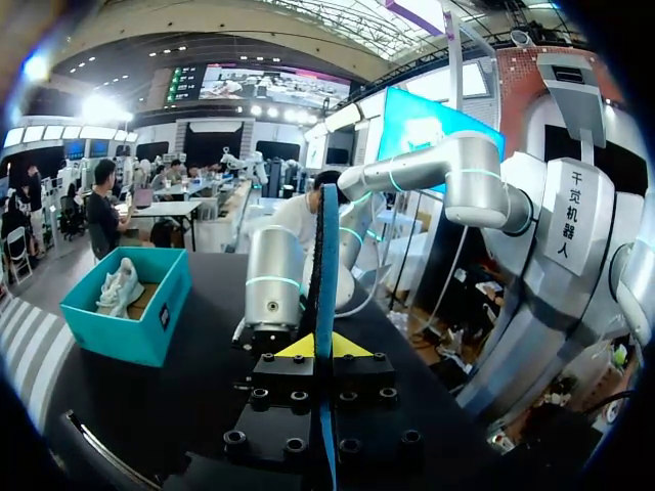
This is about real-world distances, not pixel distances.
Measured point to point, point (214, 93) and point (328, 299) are 7.0 m apart.
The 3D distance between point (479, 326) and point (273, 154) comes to 6.4 m.
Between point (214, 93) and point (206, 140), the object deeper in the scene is point (206, 140).
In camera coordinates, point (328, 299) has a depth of 0.1 m.
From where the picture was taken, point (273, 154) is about 5.9 m away.
